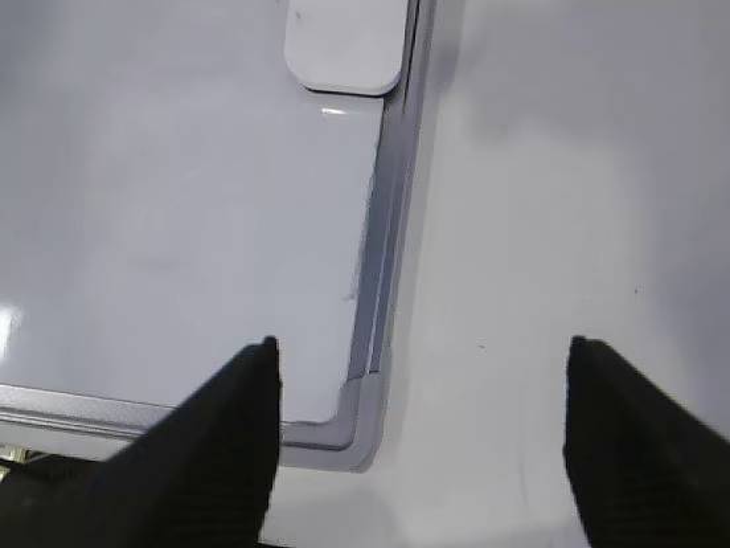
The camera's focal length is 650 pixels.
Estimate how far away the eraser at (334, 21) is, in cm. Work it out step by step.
Real size: about 6.0 cm
Endpoints: (288, 17), (405, 27)
Size in pixels = sqrt((405 - 288)^2 + (27 - 17)^2) = 117 px
Distance = focal length * real size / size in pixels = 650 * 6.0 / 117 = 33.3 cm
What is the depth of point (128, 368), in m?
0.328
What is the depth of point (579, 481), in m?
0.111
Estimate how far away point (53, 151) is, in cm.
34.8
